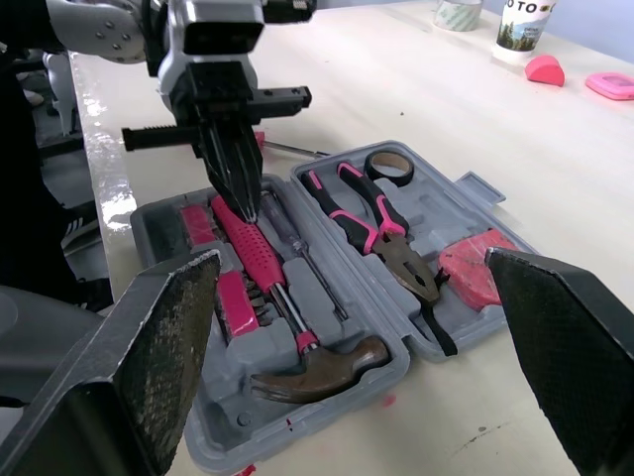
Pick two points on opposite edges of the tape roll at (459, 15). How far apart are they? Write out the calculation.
Real size ≈ 7.7 cm
Opposite edges: (435, 15), (478, 15)
Apparent size = 478 - 435 = 43 px
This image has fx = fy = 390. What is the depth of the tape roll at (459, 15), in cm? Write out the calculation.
Depth = focal length * real size / apparent size = 390 * 7.7 / 43 = 69.8 cm
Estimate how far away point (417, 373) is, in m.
0.23
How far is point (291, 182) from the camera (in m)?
0.32
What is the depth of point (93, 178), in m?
0.34
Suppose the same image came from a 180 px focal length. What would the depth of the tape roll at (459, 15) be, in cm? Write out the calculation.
Depth = focal length * real size / apparent size = 180 * 7.7 / 43 = 32.2 cm
